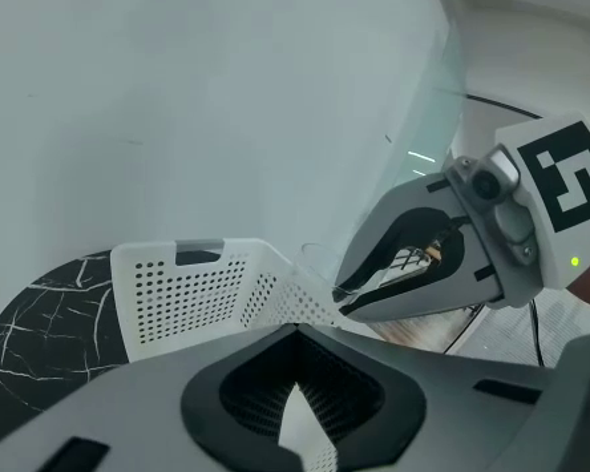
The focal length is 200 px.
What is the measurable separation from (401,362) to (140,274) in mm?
302

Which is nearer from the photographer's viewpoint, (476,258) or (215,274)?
(476,258)

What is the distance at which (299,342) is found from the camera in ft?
0.332

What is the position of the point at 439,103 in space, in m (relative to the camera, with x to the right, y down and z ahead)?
(1.051, -0.953, 1.090)

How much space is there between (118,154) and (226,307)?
17.60 inches

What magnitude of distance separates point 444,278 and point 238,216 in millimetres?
644

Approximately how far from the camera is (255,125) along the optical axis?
21.47 inches

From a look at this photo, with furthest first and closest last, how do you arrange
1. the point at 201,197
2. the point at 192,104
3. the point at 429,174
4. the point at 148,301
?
the point at 201,197 → the point at 192,104 → the point at 148,301 → the point at 429,174

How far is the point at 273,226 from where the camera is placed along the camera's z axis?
0.796 meters

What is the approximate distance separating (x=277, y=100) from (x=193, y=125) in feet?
0.865

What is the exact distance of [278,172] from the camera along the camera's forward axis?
68.1 centimetres

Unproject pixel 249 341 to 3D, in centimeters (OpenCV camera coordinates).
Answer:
(-2.1, 4.9, 8.6)

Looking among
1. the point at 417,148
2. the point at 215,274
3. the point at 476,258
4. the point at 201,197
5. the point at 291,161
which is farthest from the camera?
the point at 417,148

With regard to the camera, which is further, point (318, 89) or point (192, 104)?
point (318, 89)

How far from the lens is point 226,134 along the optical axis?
512 mm

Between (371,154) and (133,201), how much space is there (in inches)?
39.82

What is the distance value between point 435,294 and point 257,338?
0.108 meters

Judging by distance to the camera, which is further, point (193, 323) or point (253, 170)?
point (253, 170)

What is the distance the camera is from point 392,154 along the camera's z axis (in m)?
1.041

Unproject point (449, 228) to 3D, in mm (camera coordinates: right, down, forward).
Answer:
(105, -4, 117)

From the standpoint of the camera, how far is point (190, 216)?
0.569 meters

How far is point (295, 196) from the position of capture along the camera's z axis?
787 mm

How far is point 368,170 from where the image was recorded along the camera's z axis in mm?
983
